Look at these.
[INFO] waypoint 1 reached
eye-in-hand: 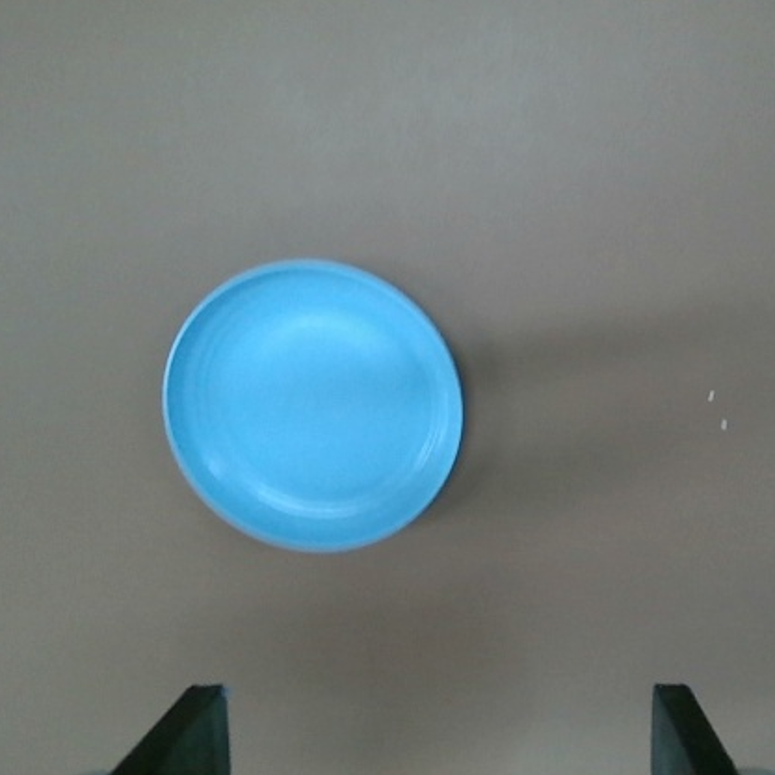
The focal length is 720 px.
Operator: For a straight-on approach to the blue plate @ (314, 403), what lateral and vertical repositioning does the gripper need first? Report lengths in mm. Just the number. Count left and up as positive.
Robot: (108, 50)
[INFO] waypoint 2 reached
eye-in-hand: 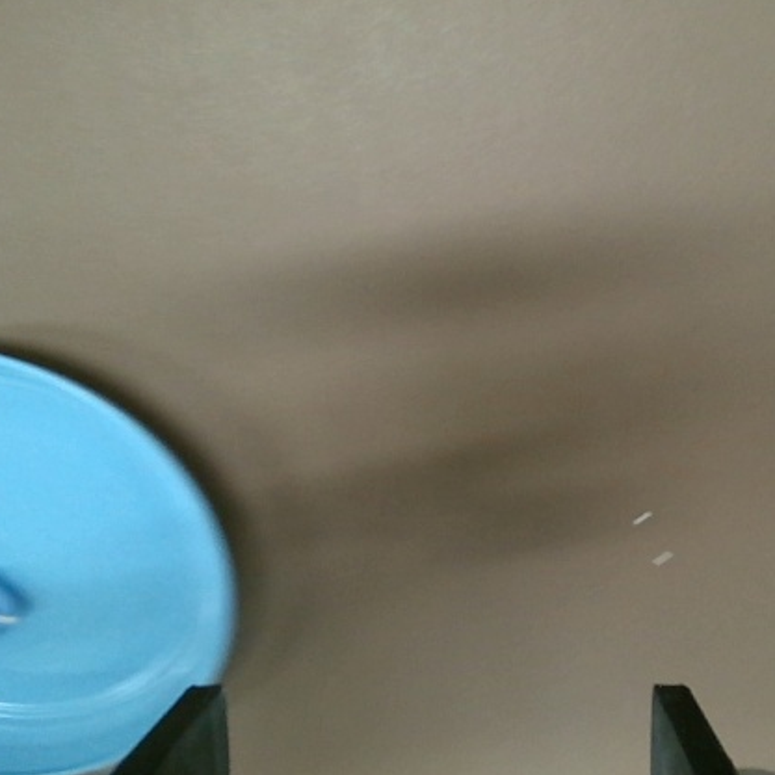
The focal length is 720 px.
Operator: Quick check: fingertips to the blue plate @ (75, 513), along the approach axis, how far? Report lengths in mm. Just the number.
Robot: 131
